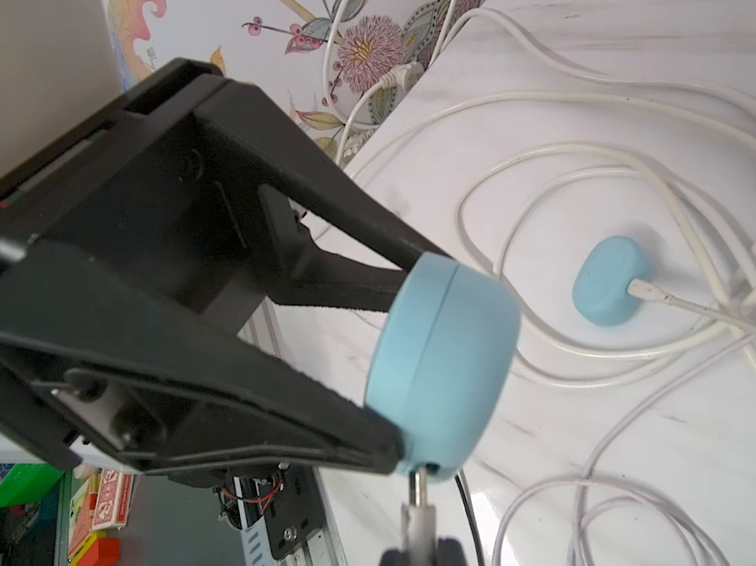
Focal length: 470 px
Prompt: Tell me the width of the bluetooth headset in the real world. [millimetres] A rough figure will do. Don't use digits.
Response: Twenty-six millimetres

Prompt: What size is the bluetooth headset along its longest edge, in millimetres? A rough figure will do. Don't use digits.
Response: Forty-two millimetres

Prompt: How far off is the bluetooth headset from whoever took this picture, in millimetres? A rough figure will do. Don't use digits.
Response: Ninety millimetres

